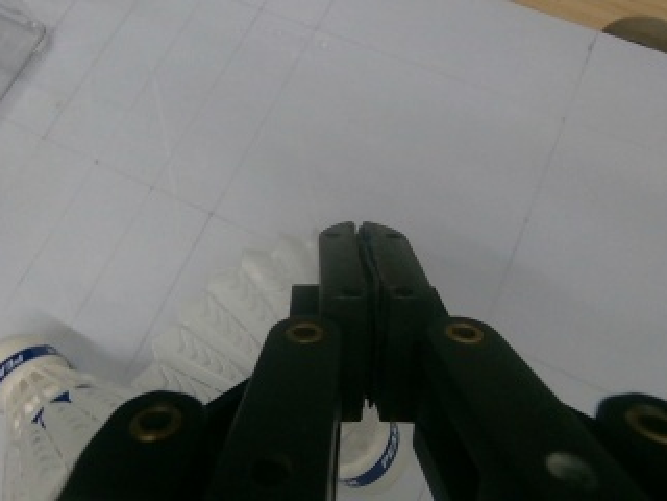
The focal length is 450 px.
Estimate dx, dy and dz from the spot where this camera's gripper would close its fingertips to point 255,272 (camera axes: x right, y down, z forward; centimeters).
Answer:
(-3.7, 0.0, 6.9)

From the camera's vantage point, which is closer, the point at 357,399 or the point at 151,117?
the point at 357,399

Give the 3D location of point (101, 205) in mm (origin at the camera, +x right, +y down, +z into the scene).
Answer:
(-102, -20, 194)

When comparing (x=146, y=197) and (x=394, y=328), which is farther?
(x=146, y=197)

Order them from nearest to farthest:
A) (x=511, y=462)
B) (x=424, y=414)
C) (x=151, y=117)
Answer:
(x=511, y=462) → (x=424, y=414) → (x=151, y=117)

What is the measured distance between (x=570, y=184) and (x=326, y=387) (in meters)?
0.17

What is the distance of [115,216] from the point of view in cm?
19.3

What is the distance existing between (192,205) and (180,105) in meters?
0.05

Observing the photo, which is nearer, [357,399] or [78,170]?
[357,399]

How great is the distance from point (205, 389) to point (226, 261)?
51 mm

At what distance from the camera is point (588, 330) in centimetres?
17.6

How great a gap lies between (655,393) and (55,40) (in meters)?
0.30

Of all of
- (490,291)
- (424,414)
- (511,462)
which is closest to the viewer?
(511,462)

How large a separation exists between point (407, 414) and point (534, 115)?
0.17 m

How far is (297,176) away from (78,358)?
0.380 ft

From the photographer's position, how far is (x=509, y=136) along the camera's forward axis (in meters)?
0.20

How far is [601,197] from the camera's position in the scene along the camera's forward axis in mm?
190

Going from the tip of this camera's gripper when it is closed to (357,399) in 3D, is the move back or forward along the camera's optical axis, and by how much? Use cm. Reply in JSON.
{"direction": "back", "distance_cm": 2.8}

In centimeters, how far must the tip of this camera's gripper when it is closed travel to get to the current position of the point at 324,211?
8.3

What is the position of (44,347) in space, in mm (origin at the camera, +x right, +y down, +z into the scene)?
(-110, 37, 168)

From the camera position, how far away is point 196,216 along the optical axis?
0.19 meters

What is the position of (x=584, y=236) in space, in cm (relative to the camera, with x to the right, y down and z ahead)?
(10.2, -0.6, 18.5)

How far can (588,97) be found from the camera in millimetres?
202

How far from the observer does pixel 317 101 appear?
205mm

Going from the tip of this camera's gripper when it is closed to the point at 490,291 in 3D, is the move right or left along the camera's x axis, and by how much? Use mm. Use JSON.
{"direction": "right", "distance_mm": 56}

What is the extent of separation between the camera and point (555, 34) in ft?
0.69

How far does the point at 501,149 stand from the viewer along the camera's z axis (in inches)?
7.73
